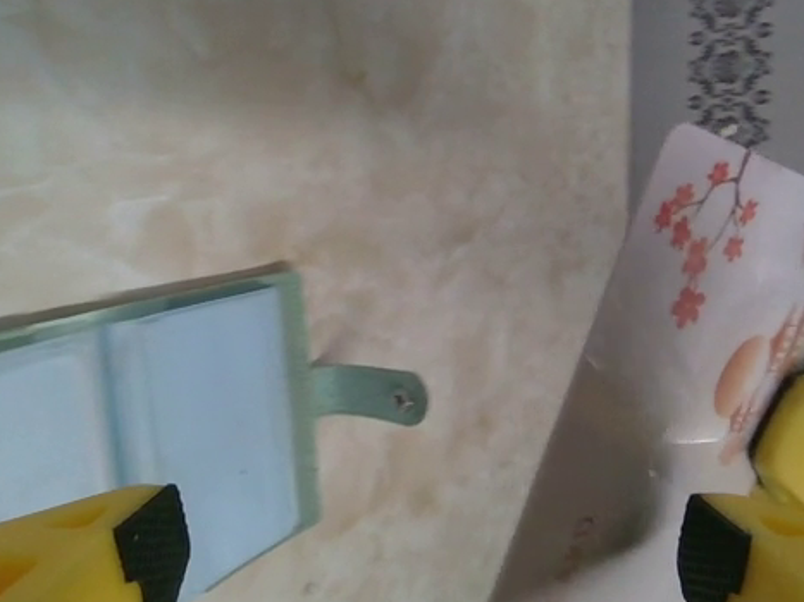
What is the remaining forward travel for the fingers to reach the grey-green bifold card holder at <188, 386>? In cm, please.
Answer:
11.3 centimeters
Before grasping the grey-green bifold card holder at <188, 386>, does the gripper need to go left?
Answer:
yes
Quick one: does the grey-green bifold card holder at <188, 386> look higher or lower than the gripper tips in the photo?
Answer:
higher
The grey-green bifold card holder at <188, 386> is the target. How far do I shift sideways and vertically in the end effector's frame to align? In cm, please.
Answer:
8.0 centimeters left, 5.7 centimeters down
